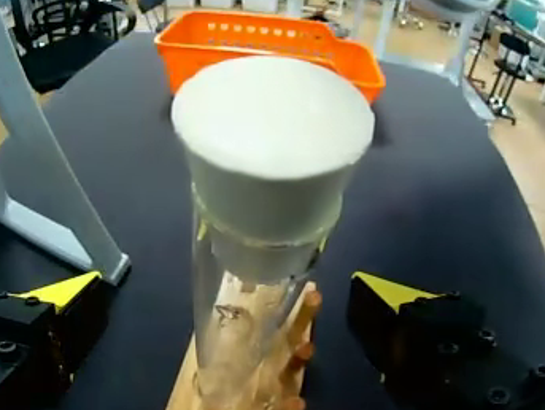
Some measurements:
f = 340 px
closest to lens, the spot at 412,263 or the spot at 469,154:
the spot at 412,263
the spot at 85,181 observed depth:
306mm
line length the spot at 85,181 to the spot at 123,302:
145mm
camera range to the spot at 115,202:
295mm
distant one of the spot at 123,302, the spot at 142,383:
the spot at 123,302
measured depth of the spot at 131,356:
207mm
